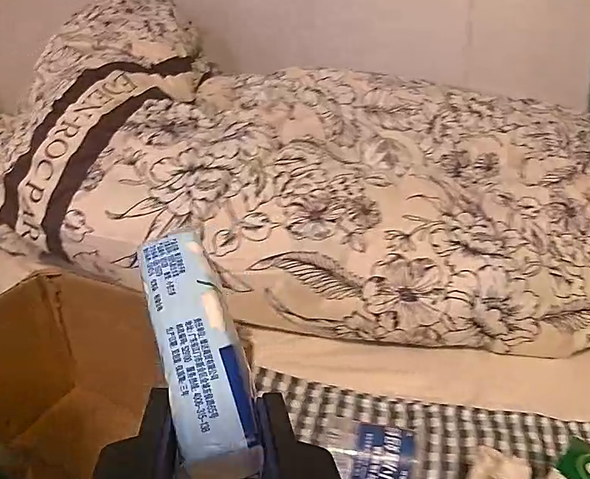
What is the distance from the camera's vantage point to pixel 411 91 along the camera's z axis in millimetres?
780

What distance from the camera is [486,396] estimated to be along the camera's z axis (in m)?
0.50

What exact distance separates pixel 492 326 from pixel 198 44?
35.54 inches

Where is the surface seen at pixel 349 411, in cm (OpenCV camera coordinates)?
(6.1, 17.6, 47.4)

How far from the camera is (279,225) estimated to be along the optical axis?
0.57 meters

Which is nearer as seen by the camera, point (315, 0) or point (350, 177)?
point (350, 177)

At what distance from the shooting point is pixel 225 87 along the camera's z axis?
0.92m

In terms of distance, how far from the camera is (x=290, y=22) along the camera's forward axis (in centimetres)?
119.1

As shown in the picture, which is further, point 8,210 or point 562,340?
point 8,210

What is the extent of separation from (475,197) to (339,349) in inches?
11.53

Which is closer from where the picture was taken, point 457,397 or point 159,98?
point 457,397

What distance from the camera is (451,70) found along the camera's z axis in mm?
1129

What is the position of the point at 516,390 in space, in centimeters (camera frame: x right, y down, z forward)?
(27.0, 17.0, 50.8)

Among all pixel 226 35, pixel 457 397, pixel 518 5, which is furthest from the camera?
pixel 226 35

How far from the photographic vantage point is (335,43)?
118.3cm

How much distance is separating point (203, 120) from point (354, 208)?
286 millimetres

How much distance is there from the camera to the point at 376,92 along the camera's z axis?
770 millimetres

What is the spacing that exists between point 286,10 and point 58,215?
0.88m

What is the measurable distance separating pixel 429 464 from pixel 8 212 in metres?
0.65

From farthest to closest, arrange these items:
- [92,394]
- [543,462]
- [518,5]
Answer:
[518,5] > [92,394] > [543,462]

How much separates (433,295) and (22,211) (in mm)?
562

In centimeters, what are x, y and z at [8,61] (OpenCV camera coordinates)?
(-103.7, -70.3, 147.8)

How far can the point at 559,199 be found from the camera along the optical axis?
0.60 metres
